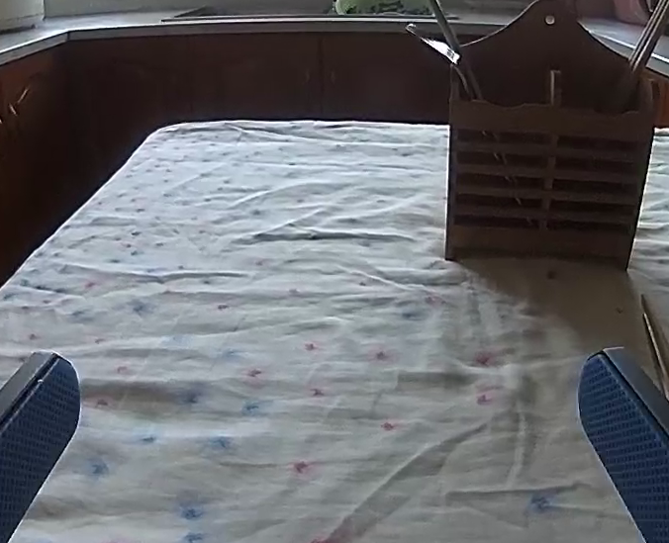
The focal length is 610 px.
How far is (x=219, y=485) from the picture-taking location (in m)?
0.251

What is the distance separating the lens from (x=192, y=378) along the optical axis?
0.316 metres

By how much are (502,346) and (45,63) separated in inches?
57.64

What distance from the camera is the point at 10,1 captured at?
57.97 inches

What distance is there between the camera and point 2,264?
130.1 centimetres

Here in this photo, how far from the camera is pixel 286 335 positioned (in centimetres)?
35.4

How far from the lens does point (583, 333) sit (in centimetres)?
34.7

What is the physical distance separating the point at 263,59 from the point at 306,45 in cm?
11.8

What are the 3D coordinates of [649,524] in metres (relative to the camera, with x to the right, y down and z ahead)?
(0.050, 0.042, 0.082)

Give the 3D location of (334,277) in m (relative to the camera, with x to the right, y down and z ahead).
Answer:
(0.000, 0.004, 0.412)

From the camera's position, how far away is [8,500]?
0.081 m

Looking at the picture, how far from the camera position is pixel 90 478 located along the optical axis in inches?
9.74

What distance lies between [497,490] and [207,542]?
122mm

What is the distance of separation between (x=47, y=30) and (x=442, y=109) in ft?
3.712

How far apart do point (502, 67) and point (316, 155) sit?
0.257 m

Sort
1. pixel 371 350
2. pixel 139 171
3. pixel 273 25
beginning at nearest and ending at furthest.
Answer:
pixel 371 350 < pixel 139 171 < pixel 273 25

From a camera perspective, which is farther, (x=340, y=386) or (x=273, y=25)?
(x=273, y=25)

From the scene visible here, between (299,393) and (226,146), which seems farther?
(226,146)

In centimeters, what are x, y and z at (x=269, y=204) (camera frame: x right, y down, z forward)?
(-5.6, -5.8, 52.5)

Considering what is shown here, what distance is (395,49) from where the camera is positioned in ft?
4.824

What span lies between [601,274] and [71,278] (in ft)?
1.221

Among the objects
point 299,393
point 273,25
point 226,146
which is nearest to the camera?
point 299,393

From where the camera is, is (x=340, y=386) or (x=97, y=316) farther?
(x=97, y=316)
